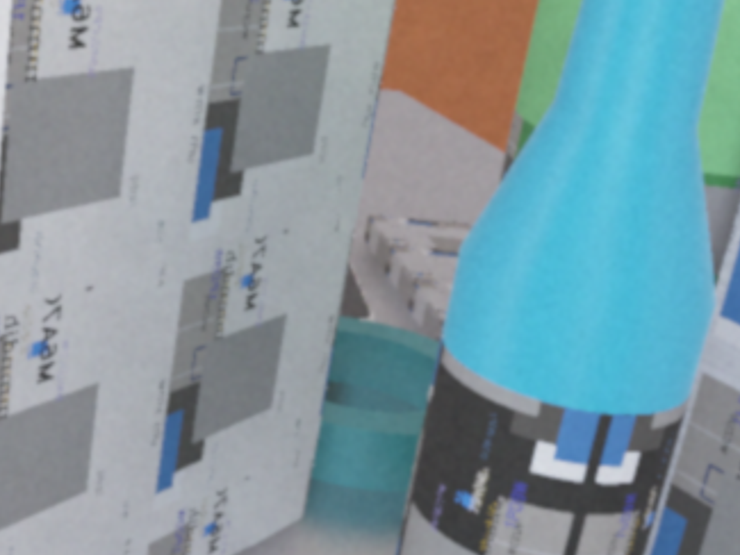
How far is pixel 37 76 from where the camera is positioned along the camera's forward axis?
0.286 meters

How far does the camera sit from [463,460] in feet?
1.059

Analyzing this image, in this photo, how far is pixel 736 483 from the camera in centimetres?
37.1

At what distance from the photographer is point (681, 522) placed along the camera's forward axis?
0.385m

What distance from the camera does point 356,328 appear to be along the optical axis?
0.576 metres

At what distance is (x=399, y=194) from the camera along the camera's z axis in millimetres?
875

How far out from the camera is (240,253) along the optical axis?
378 millimetres
